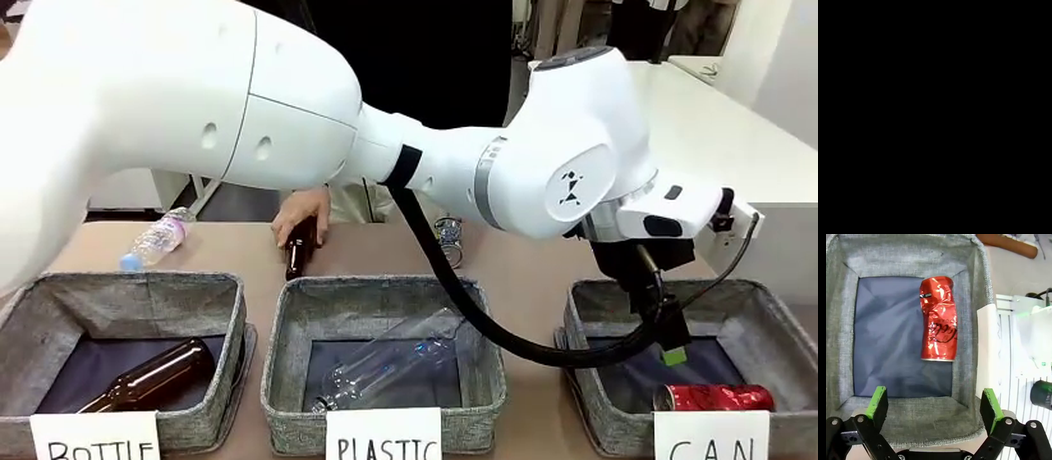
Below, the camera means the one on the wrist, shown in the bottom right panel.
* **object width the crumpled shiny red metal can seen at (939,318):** 0.046 m
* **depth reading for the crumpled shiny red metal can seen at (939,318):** 0.224 m
